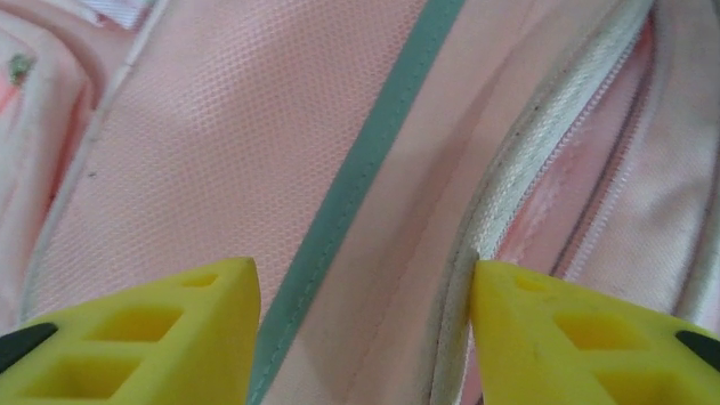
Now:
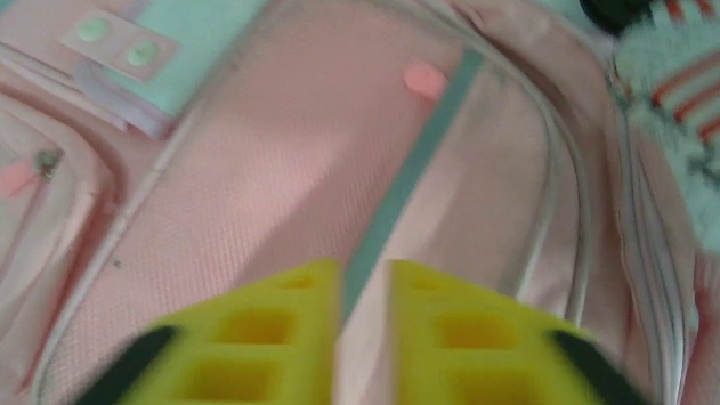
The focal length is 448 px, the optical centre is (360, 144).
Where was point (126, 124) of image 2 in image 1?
[97, 16]
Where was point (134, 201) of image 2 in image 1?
[106, 101]
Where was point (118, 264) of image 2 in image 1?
[93, 174]
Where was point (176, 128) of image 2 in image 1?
[150, 11]
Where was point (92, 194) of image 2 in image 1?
[65, 98]
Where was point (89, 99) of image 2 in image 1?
out of view
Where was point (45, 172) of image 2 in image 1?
[20, 81]
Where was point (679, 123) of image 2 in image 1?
out of view
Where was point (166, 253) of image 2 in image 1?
[140, 158]
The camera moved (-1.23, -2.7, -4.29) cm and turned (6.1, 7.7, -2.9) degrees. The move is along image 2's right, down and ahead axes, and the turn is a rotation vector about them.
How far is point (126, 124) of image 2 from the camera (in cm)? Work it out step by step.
Same point in image 1: (97, 16)
Lens distortion: small
Corrected for the turn = (97, 16) rotated by (-6.1, -7.7, 2.9) degrees = (24, 42)
Disparity in x = 24 − 126 = -102 px
Pixels from centre = 24 − 360 = -336 px
Depth = (focal length × move right − pixels from centre × move ahead) ÷ disparity = (448 × (-1.23) − (-336) × (-4.29)) ÷ (-102) = (-551.04 − 1441.44) ÷ (-102) = -1992.48 ÷ (-102) = 19.5 cm
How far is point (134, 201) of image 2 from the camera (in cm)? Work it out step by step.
Same point in image 1: (106, 101)
Lens distortion: small
Corrected for the turn = (106, 101) rotated by (-6.1, -7.7, 2.9) degrees = (23, 132)
Disparity in x = 23 − 134 = -111 px
Pixels from centre = 23 − 360 = -337 px
Depth = (focal length × move right − pixels from centre × move ahead) ÷ disparity = (448 × (-1.23) − (-337) × (-4.29)) ÷ (-111) = (-551.04 − 1445.73) ÷ (-111) = -1996.77 ÷ (-111) = 18.0 cm
